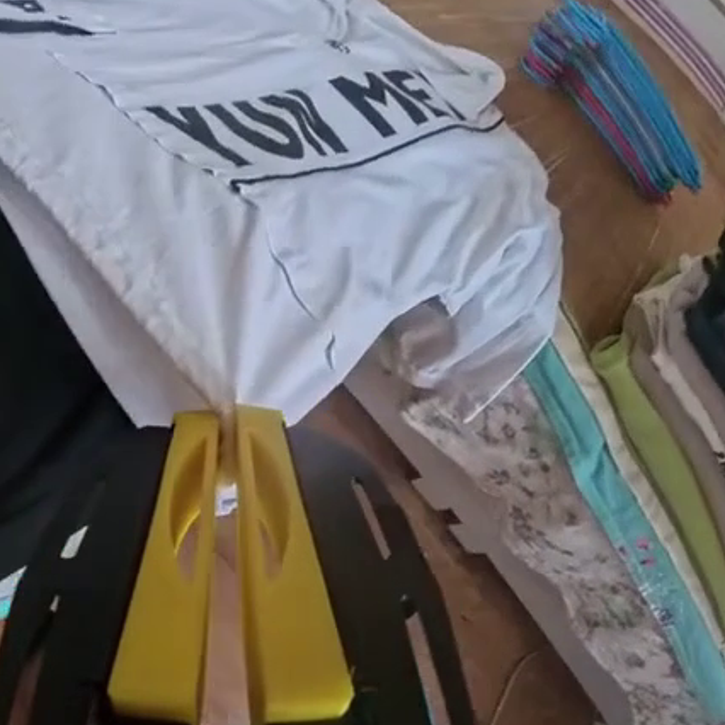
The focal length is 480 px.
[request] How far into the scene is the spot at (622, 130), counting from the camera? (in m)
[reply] approx. 0.918 m
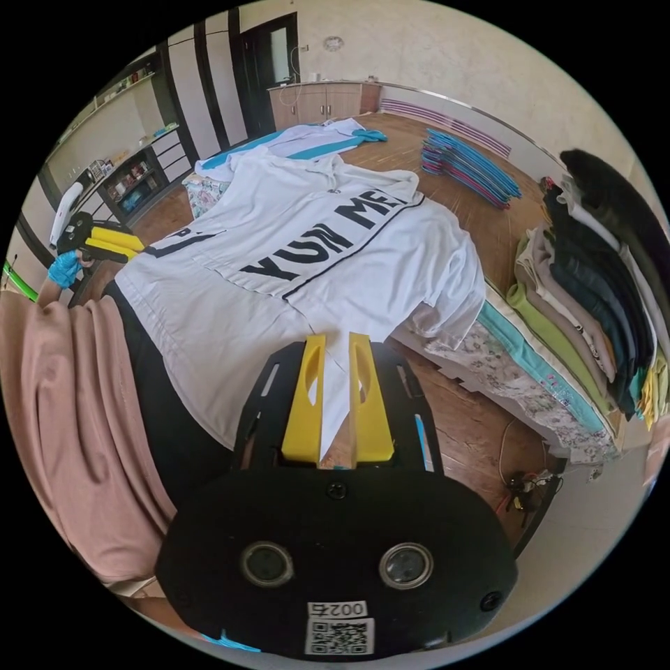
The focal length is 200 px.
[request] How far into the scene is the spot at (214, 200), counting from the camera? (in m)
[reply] approx. 0.693 m
